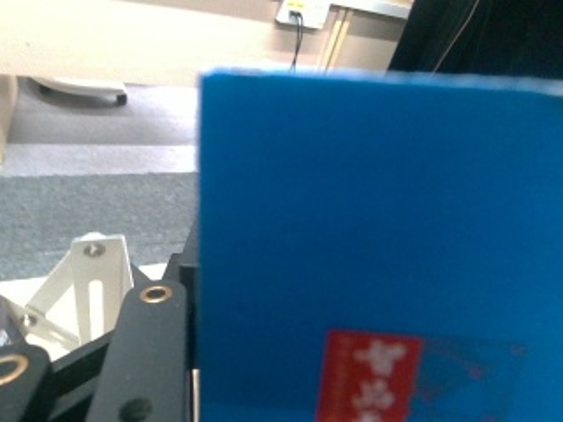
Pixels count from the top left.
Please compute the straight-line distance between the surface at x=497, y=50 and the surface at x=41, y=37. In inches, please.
about 55.2 inches
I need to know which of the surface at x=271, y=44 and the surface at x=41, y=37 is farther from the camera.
the surface at x=271, y=44
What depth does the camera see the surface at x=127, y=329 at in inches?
about 2.5 inches
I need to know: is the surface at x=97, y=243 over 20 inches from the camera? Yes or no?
no
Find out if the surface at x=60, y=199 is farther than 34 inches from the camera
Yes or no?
yes
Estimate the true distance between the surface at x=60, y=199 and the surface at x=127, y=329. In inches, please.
about 53.7 inches
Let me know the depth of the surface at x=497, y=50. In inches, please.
about 49.2 inches
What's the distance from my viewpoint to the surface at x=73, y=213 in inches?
about 47.0 inches
